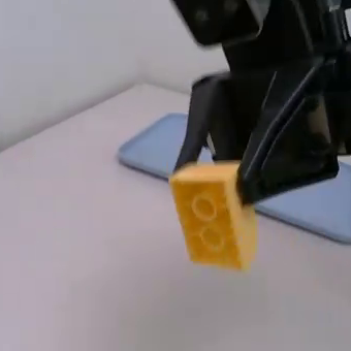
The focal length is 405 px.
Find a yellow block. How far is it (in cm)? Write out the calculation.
Position in the image: (214, 216)
Opposite edges: (202, 163), (231, 268)
Span in the image = √((231 - 202)² + (268 - 163)²) = 109 px
Real span ≈ 5.0 cm
Distance = focal length × real span / span in the image = 405 × 5.0 / 109 = 18.6 cm
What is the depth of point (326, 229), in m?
0.545
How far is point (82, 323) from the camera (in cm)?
35.7
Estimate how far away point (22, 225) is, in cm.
45.9
